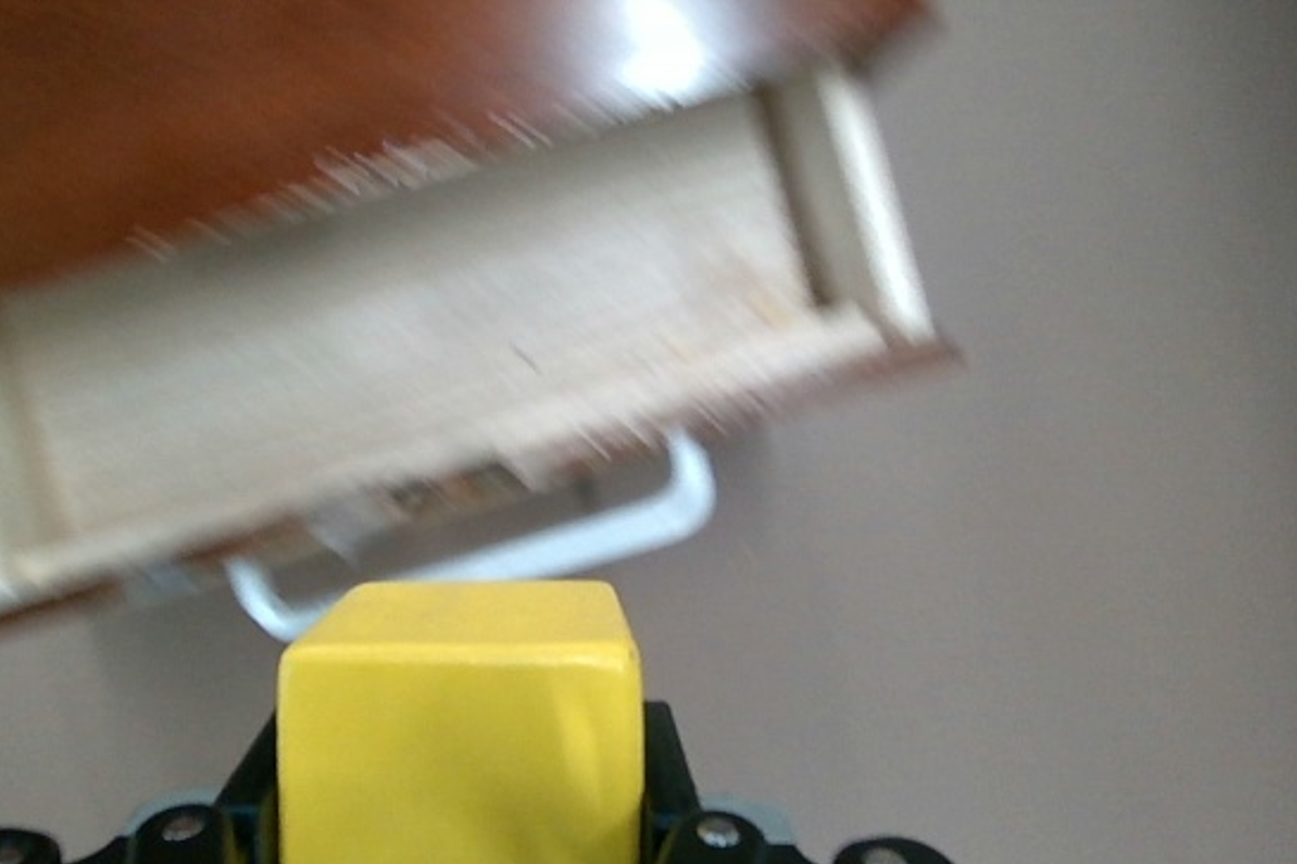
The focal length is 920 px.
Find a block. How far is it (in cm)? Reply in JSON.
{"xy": [458, 755], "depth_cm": 12.6}
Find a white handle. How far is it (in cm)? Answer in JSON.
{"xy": [660, 520], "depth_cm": 32.4}
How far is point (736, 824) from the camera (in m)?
0.12
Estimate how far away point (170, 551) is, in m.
0.29
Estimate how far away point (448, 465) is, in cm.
30.3
